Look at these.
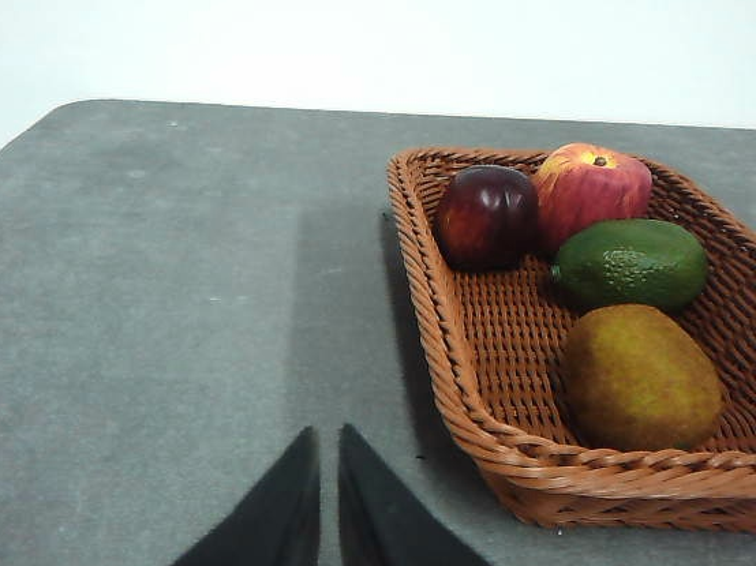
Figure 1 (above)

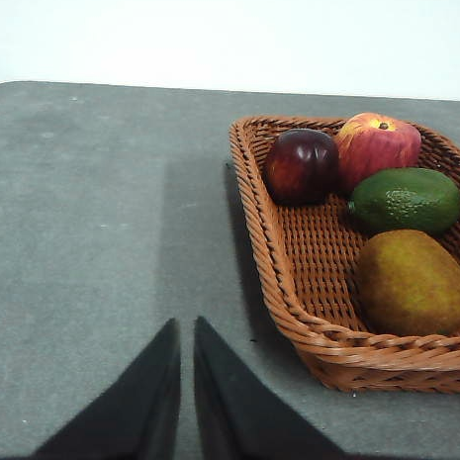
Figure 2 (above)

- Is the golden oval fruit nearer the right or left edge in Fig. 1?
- right
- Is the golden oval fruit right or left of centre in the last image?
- right
